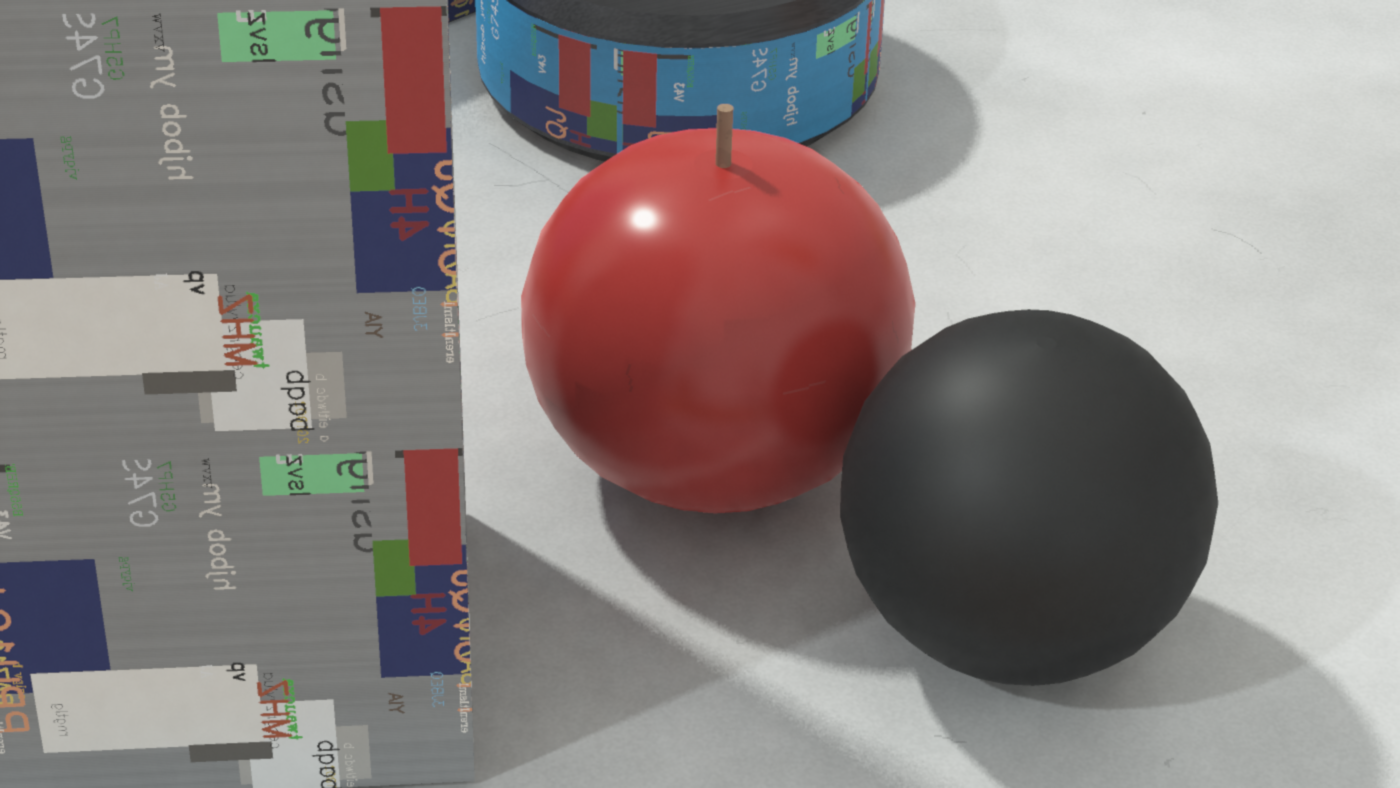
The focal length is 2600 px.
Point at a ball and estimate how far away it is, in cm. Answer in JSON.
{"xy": [1028, 497], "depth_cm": 36.6}
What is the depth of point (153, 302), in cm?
32.7
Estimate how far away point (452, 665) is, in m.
0.367
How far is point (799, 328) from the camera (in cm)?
39.9
